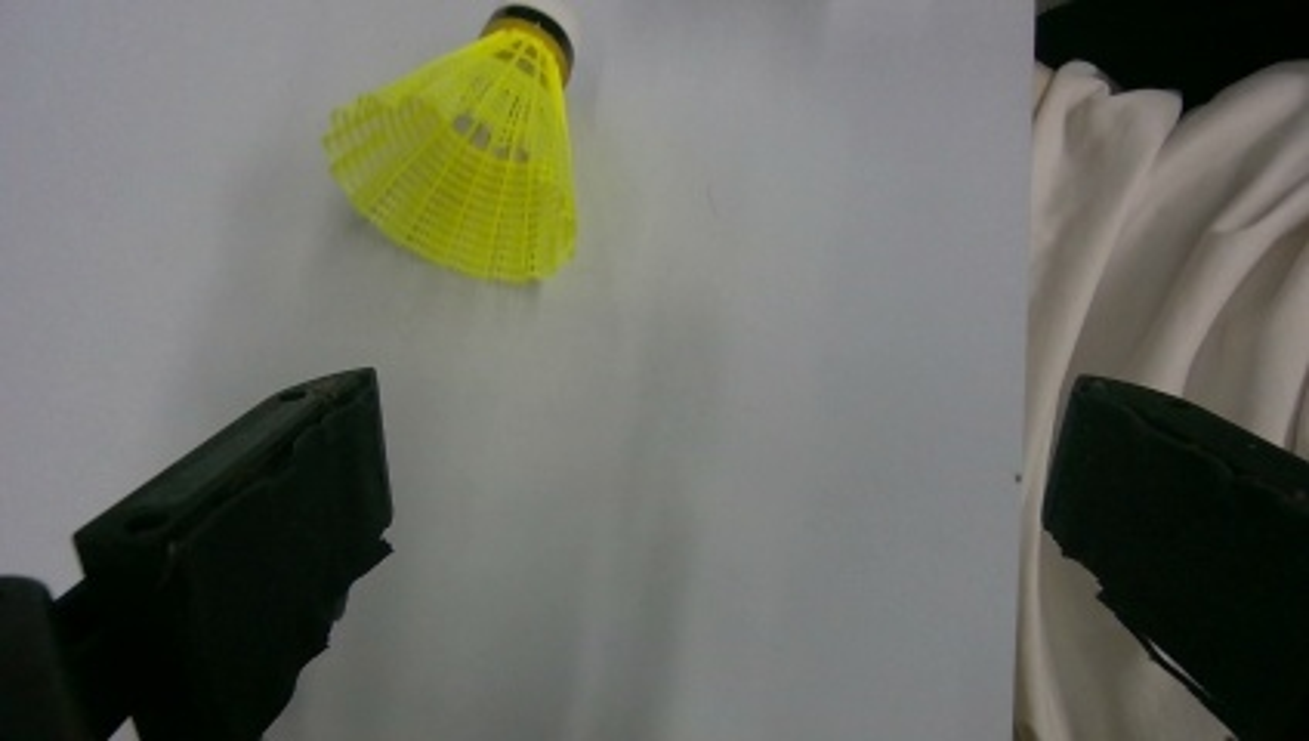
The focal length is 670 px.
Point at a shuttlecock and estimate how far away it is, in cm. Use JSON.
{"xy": [461, 152], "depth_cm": 19.6}
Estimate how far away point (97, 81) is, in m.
0.20
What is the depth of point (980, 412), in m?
0.21
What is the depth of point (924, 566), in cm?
19.8
